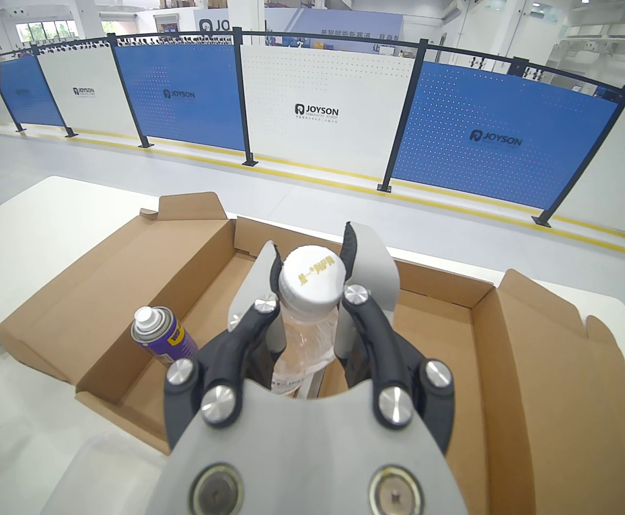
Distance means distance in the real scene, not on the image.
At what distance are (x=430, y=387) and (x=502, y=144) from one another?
2308 millimetres

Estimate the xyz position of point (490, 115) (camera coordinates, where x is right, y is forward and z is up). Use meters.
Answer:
(1.298, 1.602, 0.954)

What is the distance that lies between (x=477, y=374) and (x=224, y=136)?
9.077 feet

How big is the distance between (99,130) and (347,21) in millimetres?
3395

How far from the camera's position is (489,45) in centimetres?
206.6

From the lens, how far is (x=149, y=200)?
570 millimetres

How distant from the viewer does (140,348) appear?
0.952ft

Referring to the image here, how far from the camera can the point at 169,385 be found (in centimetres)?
6.5

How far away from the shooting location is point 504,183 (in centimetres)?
187.1

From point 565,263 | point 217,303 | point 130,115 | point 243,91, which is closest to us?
point 217,303

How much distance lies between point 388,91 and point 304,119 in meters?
0.726

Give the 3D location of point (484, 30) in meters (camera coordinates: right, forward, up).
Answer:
(1.698, 2.073, 2.132)

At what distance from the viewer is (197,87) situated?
2.155 metres

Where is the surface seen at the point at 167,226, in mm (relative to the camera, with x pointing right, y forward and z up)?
(-290, 466, 44)

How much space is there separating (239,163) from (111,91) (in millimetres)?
1743

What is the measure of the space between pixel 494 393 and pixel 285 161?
8.034ft

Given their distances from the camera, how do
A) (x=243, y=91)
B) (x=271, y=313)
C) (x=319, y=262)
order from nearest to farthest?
(x=271, y=313) → (x=319, y=262) → (x=243, y=91)

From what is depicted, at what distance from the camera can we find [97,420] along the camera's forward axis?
25.3 cm

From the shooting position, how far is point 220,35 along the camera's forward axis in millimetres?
1859

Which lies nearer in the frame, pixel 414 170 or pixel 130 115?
pixel 414 170

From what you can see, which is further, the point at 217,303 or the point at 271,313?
the point at 217,303

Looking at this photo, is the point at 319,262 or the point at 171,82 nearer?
the point at 319,262

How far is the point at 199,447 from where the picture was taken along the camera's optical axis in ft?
0.163
